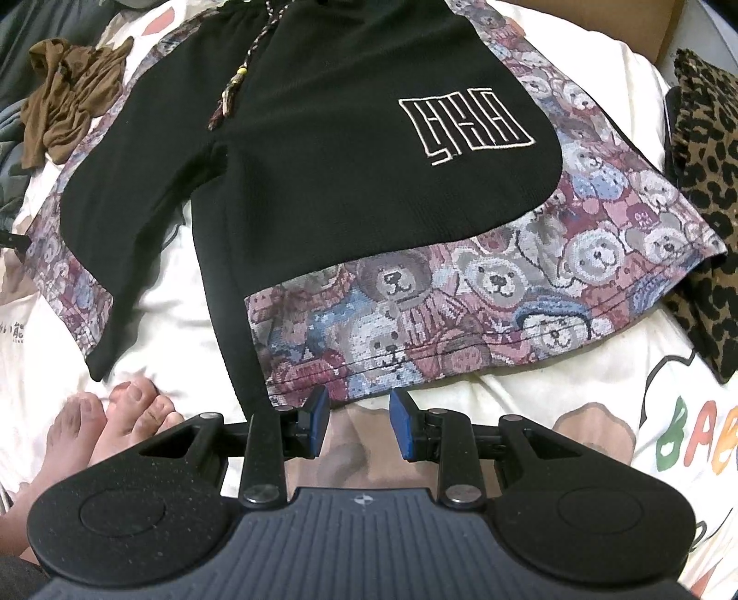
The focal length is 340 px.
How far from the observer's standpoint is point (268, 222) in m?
0.214

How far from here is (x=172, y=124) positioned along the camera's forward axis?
0.284m

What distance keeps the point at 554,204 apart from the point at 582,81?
178 millimetres

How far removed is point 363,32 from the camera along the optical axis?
0.276 meters

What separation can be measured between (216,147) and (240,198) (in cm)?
7.2

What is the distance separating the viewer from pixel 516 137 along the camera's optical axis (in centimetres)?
21.3

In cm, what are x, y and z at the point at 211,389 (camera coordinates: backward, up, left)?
(-20.5, -4.8, 10.2)

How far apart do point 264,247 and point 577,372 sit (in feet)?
0.657

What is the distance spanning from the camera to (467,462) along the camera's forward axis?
69mm

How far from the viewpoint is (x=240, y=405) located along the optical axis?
0.192m

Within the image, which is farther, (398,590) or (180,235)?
(180,235)

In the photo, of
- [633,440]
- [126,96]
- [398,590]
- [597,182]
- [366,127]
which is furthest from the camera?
[126,96]

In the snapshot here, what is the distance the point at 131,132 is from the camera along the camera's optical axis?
11.89 inches

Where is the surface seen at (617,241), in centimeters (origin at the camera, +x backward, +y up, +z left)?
(-17.0, 4.7, -15.8)

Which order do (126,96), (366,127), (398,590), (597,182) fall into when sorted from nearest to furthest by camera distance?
(398,590)
(597,182)
(366,127)
(126,96)

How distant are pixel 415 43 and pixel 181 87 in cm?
27.9

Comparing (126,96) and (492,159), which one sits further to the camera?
(126,96)

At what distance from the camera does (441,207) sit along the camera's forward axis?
0.672 ft

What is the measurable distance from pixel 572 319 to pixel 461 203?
99 millimetres

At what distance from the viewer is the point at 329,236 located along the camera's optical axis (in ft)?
0.676

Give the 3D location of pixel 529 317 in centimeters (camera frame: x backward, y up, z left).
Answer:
(-17.6, -0.1, -9.1)

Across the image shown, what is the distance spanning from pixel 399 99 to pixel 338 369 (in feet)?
0.710

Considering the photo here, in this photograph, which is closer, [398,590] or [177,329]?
[398,590]
